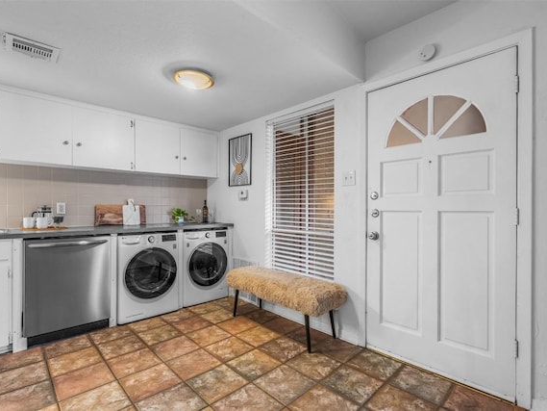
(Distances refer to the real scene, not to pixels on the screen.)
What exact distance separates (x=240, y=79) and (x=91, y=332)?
2.59 m

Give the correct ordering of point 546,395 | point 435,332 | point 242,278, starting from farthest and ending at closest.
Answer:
point 242,278
point 435,332
point 546,395

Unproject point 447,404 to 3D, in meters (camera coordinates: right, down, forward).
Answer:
(1.01, 1.15, 1.69)

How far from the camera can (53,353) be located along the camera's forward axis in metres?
2.24

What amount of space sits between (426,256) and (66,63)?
9.56ft

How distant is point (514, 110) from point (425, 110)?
508mm

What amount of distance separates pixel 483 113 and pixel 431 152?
359 millimetres

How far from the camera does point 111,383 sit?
6.13 ft

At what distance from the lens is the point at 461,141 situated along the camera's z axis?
1897 millimetres

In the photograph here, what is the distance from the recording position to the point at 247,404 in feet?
5.52

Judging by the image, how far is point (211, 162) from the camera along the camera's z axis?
154 inches

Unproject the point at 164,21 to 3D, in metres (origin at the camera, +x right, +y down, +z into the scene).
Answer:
(-0.61, -1.04, 1.64)

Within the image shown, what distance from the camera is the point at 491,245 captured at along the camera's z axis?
5.89 feet

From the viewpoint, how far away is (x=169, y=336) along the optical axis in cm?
256

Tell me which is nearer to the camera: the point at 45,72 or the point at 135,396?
the point at 135,396

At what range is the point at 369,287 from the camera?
2.36m

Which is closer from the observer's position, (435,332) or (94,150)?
(435,332)

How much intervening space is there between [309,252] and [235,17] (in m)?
2.03

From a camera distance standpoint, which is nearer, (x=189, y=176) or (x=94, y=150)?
(x=94, y=150)

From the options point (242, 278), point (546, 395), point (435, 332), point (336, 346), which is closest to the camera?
point (546, 395)

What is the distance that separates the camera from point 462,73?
190 cm

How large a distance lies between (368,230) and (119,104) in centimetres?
268

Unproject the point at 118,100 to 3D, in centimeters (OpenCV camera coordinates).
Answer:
(-150, -102, 282)
